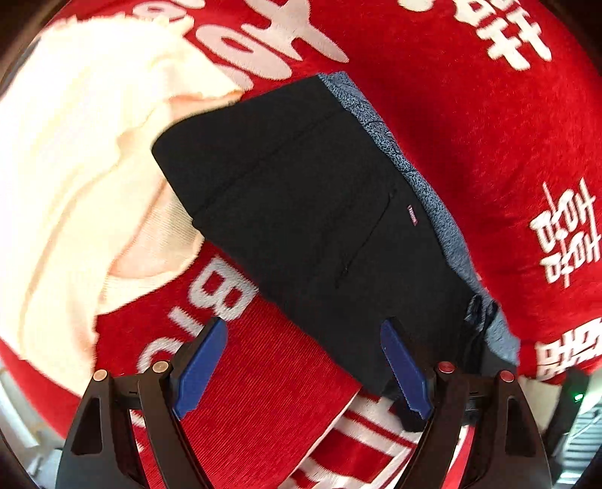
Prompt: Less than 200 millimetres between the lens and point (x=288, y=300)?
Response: Yes.

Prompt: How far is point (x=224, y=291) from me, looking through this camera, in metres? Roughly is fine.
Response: 0.14 metres.

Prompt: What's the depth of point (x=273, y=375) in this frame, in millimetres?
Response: 144 millimetres.

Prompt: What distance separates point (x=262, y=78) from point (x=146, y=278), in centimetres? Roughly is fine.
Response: 22 centimetres.

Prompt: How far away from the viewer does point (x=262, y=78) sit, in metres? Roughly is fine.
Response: 0.19 metres.

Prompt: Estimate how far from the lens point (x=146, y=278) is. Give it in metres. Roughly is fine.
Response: 0.12 metres.

